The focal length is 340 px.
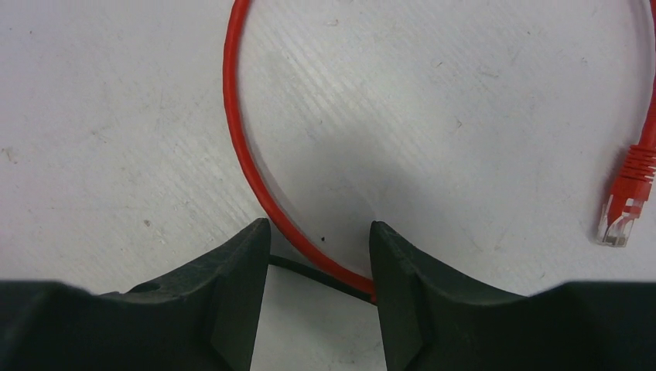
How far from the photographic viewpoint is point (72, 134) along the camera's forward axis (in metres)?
0.15

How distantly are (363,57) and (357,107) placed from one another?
0.02 metres

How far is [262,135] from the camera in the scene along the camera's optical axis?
0.15m

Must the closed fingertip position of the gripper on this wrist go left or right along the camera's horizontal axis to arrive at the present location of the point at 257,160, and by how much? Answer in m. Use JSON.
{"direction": "left", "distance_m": 0.027}

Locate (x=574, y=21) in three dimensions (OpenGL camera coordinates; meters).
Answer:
(0.103, 0.068, -0.137)

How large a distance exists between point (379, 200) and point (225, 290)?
3.39 inches

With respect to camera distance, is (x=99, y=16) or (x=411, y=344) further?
(x=99, y=16)

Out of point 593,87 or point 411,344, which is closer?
point 411,344

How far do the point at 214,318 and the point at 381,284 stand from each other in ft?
0.20

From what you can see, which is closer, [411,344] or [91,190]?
[411,344]

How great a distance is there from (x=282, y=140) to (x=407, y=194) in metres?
0.06

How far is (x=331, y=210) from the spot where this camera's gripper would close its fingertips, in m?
0.009

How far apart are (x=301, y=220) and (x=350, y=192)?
26 mm

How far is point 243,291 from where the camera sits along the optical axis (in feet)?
0.32

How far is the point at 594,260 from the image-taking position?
14.7 centimetres

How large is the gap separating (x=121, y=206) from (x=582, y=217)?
20.7 cm

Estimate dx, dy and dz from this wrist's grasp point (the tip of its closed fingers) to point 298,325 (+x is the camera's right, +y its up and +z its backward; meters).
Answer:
(-0.009, -0.048, -0.007)

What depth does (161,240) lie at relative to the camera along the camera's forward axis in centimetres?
15.5

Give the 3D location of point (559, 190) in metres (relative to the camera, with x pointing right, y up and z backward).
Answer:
(0.102, -0.002, -0.145)

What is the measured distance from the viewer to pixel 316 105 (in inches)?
5.72

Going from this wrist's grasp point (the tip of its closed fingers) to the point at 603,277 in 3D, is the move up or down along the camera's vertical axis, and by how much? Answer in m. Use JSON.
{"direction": "down", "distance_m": 0.023}

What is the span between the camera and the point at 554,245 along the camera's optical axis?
148 millimetres

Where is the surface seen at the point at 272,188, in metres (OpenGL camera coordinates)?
(-0.024, -0.001, -0.150)

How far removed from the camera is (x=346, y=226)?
5.93 inches

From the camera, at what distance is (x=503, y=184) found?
146 mm
